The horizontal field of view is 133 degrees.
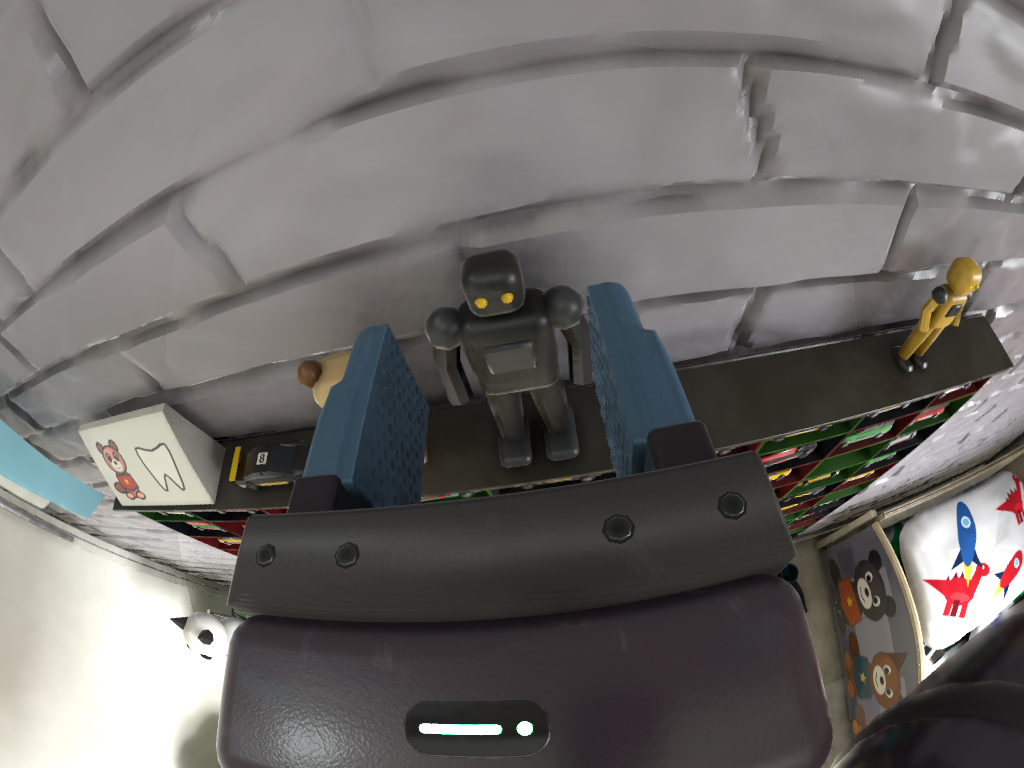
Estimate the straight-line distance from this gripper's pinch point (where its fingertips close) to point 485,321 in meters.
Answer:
0.047

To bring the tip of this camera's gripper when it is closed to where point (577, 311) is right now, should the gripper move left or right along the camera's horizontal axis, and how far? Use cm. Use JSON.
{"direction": "right", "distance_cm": 3.0}

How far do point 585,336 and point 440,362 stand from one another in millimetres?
66

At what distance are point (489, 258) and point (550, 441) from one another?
0.135 meters

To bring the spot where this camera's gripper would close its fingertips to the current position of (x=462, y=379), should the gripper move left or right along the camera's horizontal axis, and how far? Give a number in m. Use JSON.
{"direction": "left", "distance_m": 0.019}

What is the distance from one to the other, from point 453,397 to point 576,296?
0.077 metres

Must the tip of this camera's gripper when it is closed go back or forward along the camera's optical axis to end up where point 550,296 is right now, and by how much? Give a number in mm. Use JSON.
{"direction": "forward", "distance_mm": 43}

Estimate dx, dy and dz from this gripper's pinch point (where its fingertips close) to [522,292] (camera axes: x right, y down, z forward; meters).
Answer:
(0.008, -0.025, 0.032)

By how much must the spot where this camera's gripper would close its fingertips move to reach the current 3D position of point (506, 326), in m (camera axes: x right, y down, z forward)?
(0.002, -0.014, 0.043)

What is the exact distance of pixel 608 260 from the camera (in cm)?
20.1

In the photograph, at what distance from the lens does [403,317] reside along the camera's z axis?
0.227 meters

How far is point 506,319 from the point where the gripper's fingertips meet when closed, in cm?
4.6

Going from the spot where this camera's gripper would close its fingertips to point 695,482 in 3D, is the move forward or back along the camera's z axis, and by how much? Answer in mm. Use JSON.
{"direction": "back", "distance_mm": 68}

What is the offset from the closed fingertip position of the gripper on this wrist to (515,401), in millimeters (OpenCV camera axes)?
(6, 18, 97)

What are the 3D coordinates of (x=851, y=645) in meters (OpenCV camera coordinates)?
(1.015, 0.782, 0.876)

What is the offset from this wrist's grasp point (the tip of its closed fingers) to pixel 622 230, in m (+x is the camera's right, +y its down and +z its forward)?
(0.054, -0.061, 0.057)

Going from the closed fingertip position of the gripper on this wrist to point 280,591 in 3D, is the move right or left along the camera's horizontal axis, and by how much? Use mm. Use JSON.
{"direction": "left", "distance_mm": 35}

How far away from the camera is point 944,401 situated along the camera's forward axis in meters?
0.269

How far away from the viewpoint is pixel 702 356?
0.283m

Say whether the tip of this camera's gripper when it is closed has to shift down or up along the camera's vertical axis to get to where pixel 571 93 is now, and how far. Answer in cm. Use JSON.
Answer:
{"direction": "up", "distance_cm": 9.6}
